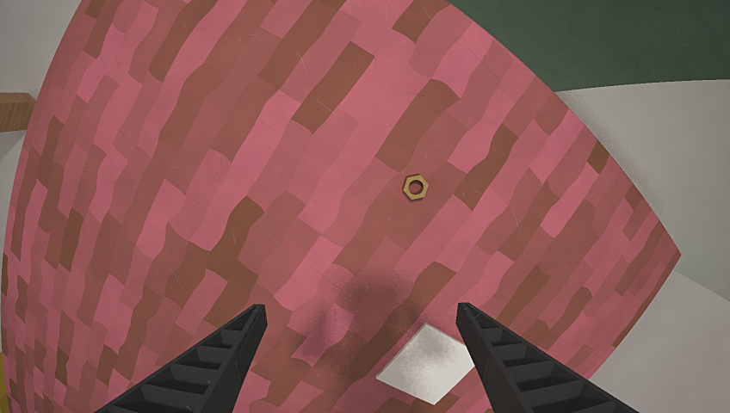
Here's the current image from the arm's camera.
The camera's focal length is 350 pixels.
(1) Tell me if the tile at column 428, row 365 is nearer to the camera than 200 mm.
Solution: no
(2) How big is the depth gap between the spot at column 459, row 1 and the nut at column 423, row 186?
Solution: 585 mm
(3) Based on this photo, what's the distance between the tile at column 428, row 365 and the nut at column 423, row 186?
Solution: 194 mm
